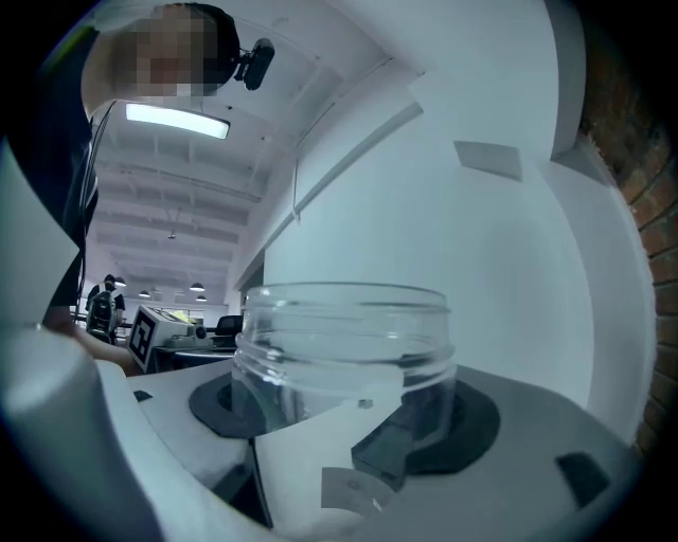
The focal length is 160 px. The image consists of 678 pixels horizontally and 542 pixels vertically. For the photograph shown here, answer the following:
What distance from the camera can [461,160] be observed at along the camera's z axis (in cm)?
43.2

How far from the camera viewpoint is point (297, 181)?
1.493 m

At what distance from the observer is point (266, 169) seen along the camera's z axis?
2301mm

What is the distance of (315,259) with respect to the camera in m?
1.145

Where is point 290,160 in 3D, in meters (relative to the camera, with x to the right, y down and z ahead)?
(-0.622, -1.419, 1.748)

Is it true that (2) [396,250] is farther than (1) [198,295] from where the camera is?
No

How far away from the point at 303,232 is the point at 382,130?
3.127 ft

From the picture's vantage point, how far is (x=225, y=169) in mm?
2129

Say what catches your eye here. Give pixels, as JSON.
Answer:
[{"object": "cup", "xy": [344, 338]}]

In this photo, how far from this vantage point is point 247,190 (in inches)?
95.46

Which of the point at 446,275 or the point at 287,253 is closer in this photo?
the point at 446,275

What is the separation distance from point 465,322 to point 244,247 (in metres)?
4.092

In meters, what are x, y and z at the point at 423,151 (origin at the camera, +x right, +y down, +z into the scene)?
(0.392, -0.564, 0.597)

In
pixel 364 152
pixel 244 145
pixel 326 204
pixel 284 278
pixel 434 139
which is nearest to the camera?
pixel 434 139

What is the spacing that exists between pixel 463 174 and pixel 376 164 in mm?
494

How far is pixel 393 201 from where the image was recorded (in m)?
0.710

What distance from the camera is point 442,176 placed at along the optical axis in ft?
1.753

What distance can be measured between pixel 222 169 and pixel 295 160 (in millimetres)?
1592
